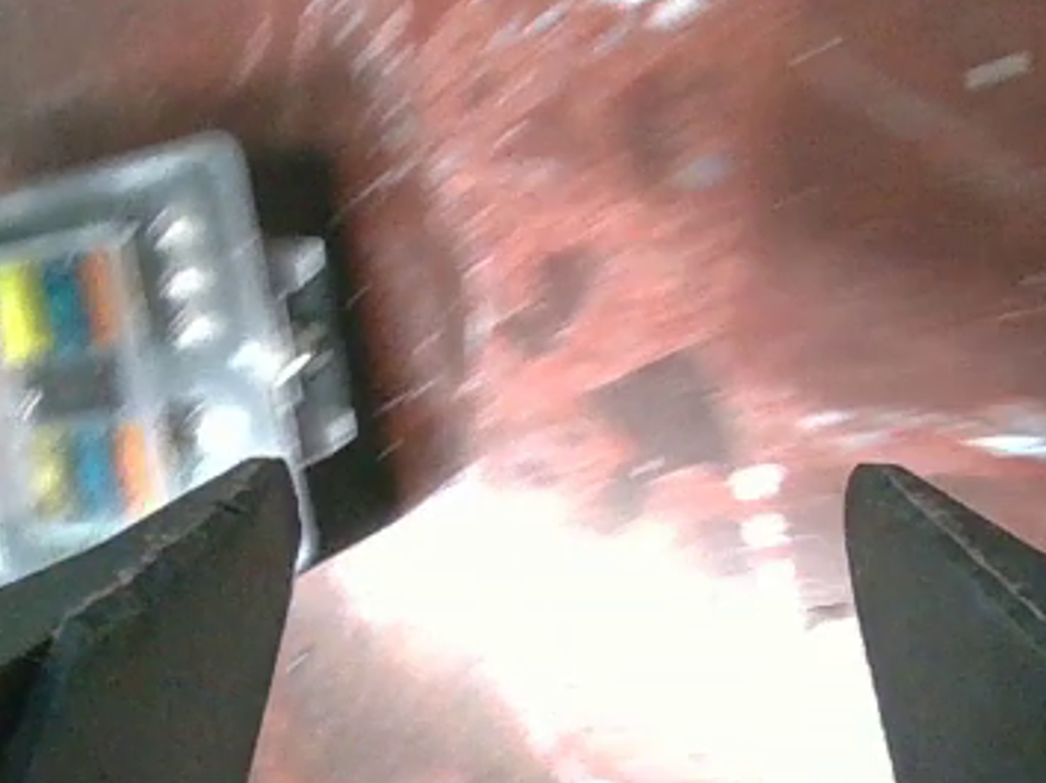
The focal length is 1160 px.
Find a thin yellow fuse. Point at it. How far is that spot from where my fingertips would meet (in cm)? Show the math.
Where the fingertips would meet: pixel (533, 484), depth ≈ 14.9 cm
Thin yellow fuse: pixel (22, 332), depth ≈ 23.9 cm
Forward = object depth − fingertip depth = 23.9 − 14.9 = 9.0 cm
Right of the fingertips ≈ -10.9 cm
Down from the fingertips ≈ -2.0 cm
Total distance = √(forward² + right² + down²) = √(9.0² + (-10.9)² + (-2.0)²) = 14.3 cm
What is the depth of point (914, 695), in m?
0.12
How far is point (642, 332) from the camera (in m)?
0.22
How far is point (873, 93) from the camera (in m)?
0.20
